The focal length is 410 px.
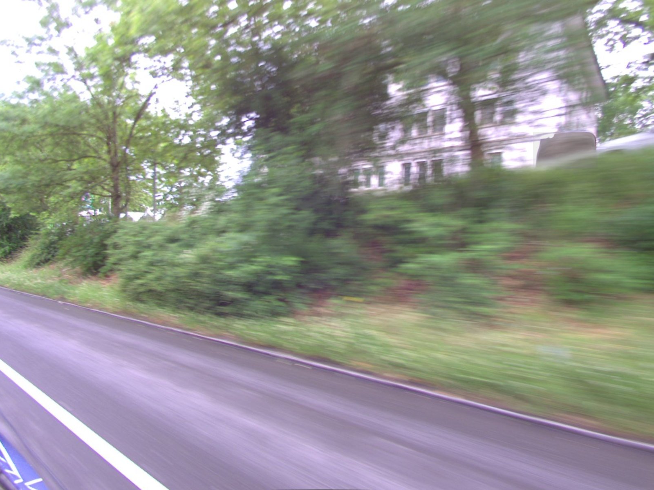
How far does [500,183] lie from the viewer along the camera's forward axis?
8344mm

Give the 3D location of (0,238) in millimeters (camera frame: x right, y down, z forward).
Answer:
(-25435, -524, 31546)

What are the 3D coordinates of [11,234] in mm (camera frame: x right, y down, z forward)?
(-23970, -741, 30771)

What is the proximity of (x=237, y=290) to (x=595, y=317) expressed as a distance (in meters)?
6.42

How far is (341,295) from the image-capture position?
26.6ft

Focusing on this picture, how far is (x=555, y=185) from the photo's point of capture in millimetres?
9372

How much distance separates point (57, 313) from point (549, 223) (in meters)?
12.2

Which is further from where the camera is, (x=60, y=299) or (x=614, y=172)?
(x=60, y=299)

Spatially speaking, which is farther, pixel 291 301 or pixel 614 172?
pixel 614 172

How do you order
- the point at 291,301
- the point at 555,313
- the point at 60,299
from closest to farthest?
1. the point at 555,313
2. the point at 291,301
3. the point at 60,299

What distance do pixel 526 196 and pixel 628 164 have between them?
2152 mm

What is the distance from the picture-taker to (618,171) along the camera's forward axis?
8908 millimetres

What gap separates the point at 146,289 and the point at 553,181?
10417mm

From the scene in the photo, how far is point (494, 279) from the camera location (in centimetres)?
608

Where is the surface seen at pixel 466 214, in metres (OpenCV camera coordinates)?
(2.26, -0.47, 6.65)

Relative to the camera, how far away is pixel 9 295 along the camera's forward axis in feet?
53.9

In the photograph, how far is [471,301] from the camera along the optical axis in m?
6.19

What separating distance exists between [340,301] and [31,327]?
661 centimetres

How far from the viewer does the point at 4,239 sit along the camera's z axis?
32077 mm

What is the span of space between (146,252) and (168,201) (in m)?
35.1

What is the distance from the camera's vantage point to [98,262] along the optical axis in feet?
56.5

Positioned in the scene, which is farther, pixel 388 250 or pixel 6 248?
pixel 6 248

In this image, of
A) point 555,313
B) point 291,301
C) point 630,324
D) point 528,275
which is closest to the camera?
point 630,324
